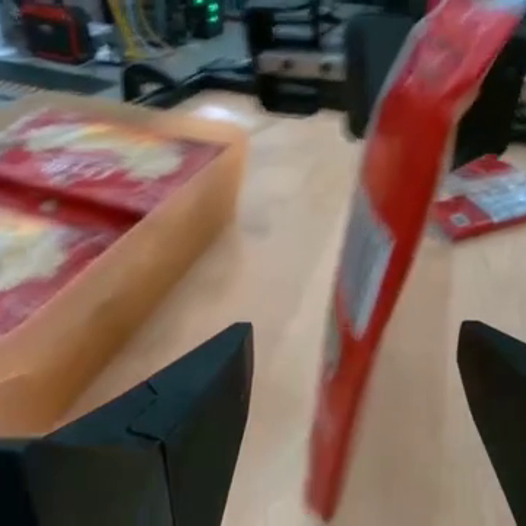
From the wrist camera, does the basket @ (117, 310) show up left or right of the gripper?
=> For the basket @ (117, 310), it's left.
Does the hand's line of travel pass the bag @ (386, 219) at a distance of 20 mm or less?
=> No.
In this picture, how far from the camera is the basket @ (117, 310)?
=> 243 mm from the camera.
